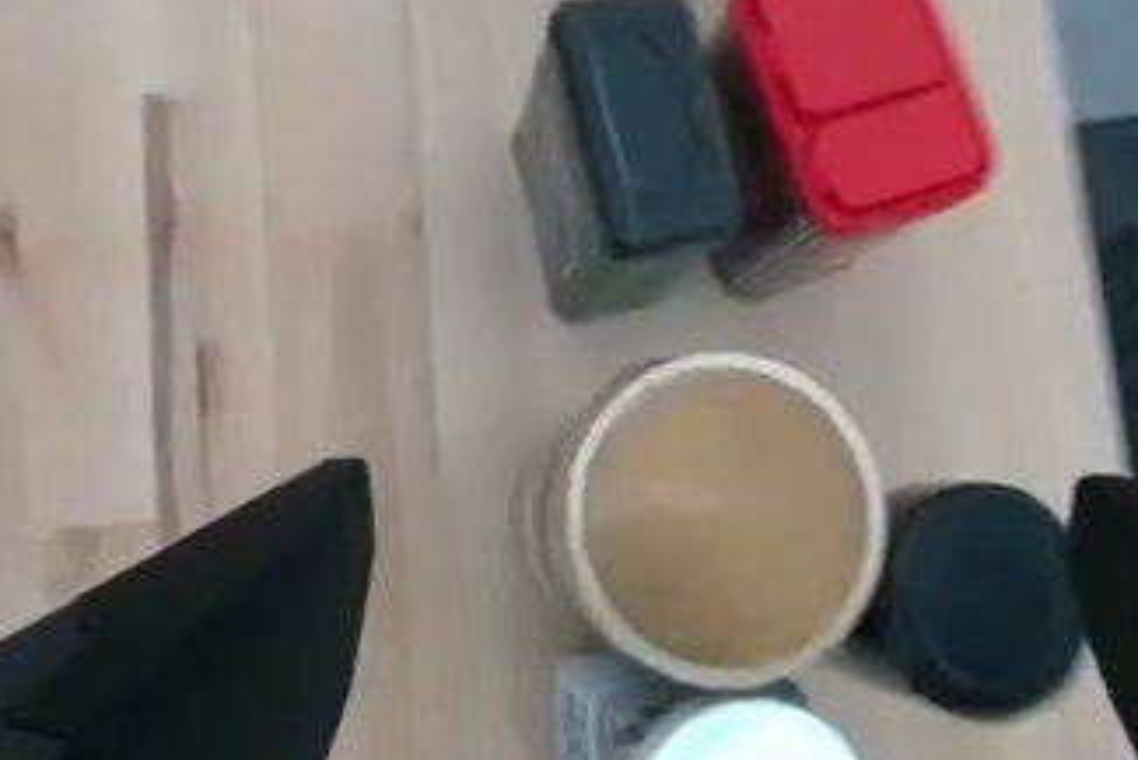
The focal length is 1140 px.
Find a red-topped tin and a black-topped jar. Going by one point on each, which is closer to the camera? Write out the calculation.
Red-topped tin: pixel (845, 85), depth ≈ 25.3 cm
Black-topped jar: pixel (971, 632), depth ≈ 21.1 cm
Compare the depths: 21.1 < 25.3
Answer: black-topped jar
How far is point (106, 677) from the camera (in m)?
0.064
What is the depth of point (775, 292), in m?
0.329
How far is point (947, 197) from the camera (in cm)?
25.6
